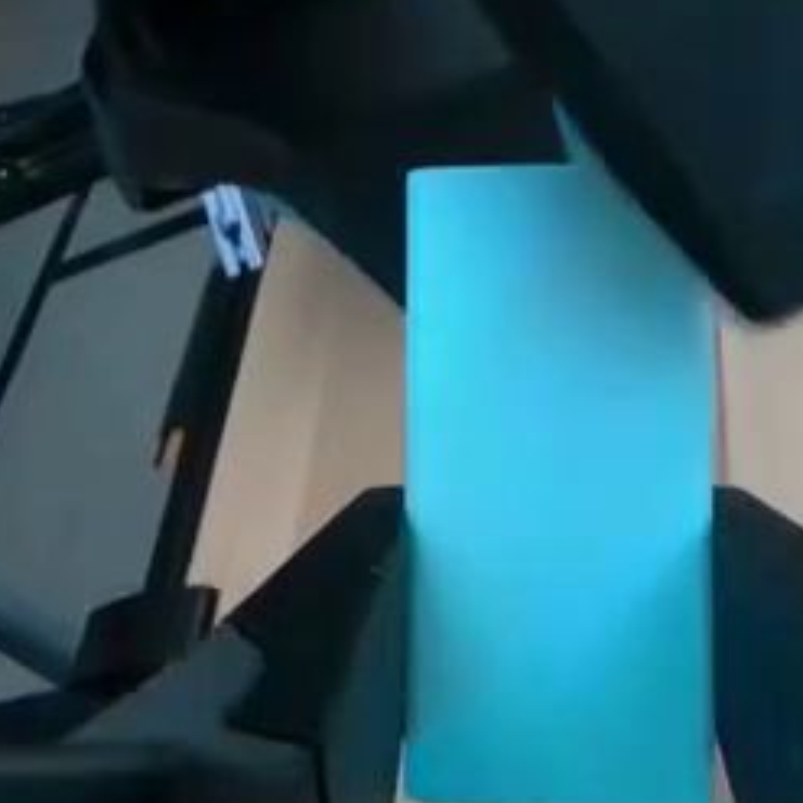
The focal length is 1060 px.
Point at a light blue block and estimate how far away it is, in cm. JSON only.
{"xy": [560, 313], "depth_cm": 10.0}
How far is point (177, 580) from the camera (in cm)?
34.8
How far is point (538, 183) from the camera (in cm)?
10.1
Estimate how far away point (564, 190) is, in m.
0.101
